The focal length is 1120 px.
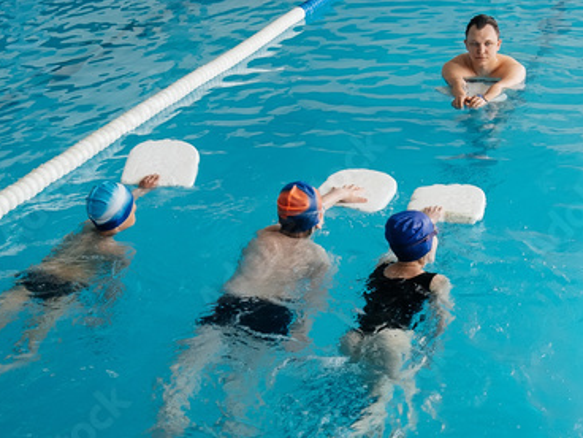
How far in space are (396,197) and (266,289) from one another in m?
1.19

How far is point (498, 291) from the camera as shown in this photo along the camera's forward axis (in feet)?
12.7

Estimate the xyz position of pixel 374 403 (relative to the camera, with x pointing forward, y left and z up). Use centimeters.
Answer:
(322, -24, -53)

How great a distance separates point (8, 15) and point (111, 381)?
4.62 m

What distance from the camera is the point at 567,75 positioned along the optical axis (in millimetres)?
6054

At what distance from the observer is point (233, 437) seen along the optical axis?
314 cm

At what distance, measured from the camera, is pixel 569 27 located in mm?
6897

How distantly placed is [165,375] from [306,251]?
1.97 ft

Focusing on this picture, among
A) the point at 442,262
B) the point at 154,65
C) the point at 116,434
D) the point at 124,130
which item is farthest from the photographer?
the point at 154,65

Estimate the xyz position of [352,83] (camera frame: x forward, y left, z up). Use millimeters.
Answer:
(6054, -332, 729)

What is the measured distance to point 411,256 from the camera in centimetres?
349

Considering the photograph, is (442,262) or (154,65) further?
(154,65)

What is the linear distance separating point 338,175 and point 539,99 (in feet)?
5.18

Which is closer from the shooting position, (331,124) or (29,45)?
(331,124)

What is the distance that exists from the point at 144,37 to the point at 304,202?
3.63 meters

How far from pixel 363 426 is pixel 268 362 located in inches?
16.3

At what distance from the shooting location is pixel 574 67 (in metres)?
6.17

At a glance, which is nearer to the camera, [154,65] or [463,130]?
[463,130]

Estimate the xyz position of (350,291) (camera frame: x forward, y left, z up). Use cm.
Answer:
(388, -21, -25)

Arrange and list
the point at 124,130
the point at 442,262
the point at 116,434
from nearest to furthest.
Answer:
1. the point at 116,434
2. the point at 442,262
3. the point at 124,130

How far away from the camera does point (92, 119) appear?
5608 mm

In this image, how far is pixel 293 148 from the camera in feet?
17.1

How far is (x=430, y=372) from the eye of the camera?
3412 millimetres
